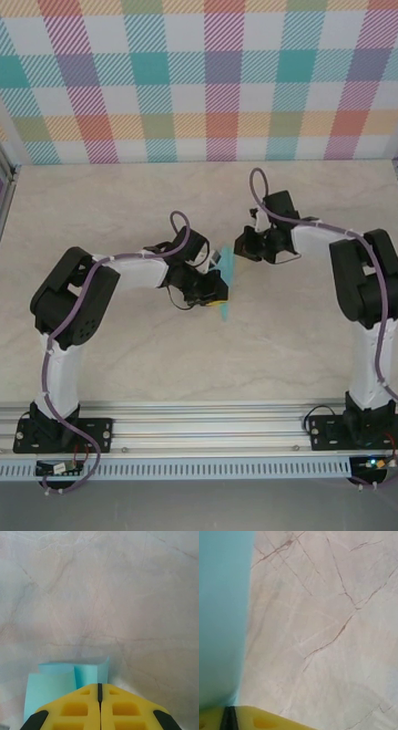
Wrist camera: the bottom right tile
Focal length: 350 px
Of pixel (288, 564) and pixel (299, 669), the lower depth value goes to pixel (288, 564).
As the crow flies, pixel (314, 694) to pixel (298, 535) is 7 cm.
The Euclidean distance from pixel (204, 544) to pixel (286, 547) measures 3 cm.
